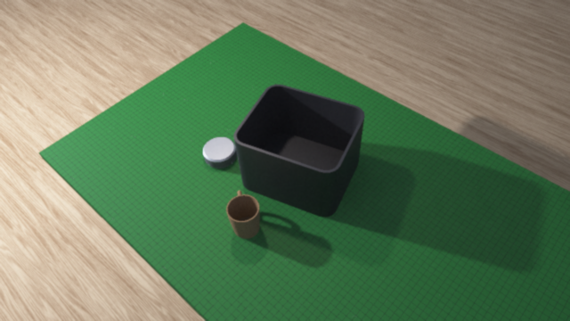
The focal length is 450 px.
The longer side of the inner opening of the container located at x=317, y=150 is 9.4 inches.
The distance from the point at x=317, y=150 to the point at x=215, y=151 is 10.4 inches.
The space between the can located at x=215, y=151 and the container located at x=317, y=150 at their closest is 1.8 inches.
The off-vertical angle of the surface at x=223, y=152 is 90°.
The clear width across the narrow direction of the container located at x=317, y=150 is 7.9 inches.
